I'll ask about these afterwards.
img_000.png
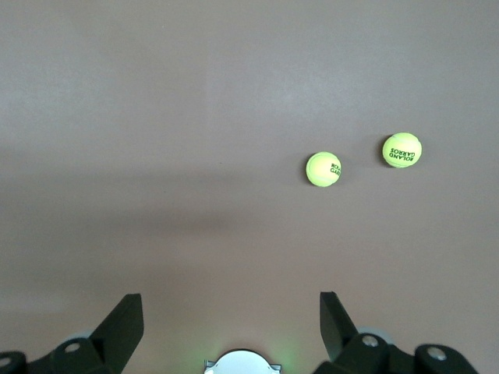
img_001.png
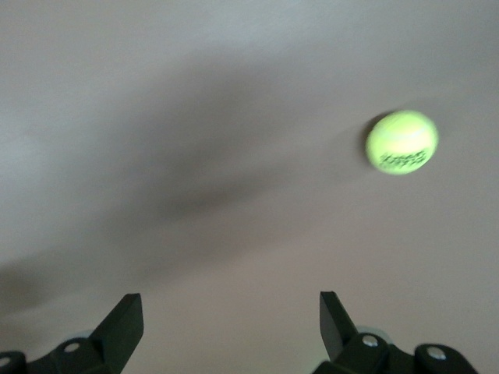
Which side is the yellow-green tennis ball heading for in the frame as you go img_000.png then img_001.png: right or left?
right
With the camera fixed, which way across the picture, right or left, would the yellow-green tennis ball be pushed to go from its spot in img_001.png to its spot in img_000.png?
left
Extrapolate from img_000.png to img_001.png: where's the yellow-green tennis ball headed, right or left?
right
